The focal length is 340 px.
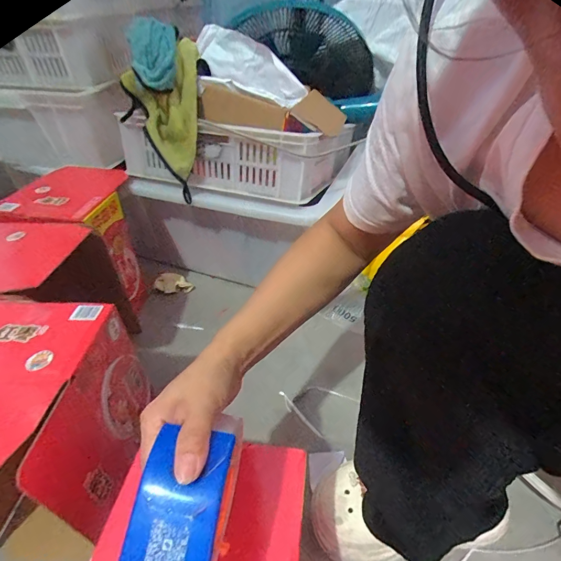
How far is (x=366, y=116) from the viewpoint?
851mm

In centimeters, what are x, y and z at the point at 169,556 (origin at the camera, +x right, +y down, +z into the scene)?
(-7.2, 17.8, 22.0)

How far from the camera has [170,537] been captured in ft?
0.735

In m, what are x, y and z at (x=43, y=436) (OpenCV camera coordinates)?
(-0.221, 0.145, 0.318)

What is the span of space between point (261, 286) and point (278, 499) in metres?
0.215

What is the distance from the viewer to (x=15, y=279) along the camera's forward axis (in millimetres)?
602

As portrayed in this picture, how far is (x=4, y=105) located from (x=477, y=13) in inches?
36.53

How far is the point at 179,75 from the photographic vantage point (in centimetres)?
55.8

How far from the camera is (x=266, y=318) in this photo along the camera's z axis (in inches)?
14.09

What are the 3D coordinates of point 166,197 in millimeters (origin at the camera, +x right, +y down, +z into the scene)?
(-244, -177, 731)

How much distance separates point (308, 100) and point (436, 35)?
0.517 m

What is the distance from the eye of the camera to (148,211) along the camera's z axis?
0.720 m

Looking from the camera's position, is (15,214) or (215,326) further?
(215,326)

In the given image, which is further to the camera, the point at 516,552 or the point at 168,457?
the point at 516,552

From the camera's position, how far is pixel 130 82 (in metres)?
0.559

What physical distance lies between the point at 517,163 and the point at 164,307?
2.534ft

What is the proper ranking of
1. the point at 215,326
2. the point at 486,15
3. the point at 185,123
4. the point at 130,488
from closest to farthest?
1. the point at 486,15
2. the point at 130,488
3. the point at 185,123
4. the point at 215,326

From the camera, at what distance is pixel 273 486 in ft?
1.137

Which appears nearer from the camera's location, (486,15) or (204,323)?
(486,15)

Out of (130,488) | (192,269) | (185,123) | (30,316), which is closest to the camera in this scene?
(130,488)

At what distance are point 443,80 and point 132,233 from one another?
2.160ft

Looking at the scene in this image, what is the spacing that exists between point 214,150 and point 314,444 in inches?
21.61

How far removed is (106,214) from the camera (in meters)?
0.644
